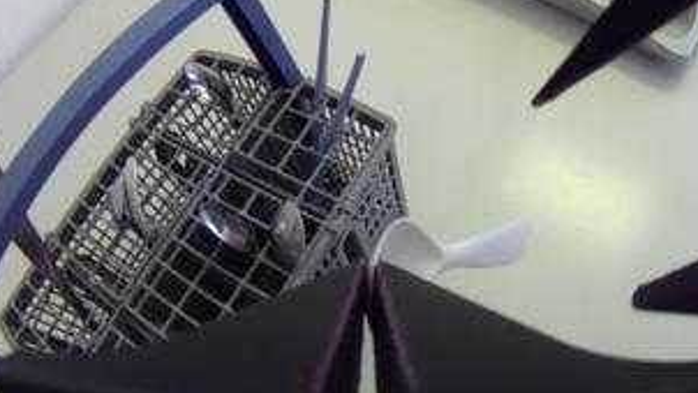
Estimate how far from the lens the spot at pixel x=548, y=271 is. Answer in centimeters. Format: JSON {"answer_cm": 33.0}
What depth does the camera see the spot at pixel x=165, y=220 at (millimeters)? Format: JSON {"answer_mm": 269}
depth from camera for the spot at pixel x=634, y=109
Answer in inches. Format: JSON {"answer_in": 14.6}
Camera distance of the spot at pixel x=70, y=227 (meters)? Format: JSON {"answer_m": 0.275}
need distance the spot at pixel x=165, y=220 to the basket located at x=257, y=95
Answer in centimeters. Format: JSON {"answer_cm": 8.7}
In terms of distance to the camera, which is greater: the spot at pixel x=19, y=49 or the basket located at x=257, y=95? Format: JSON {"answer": "spot at pixel x=19, y=49"}
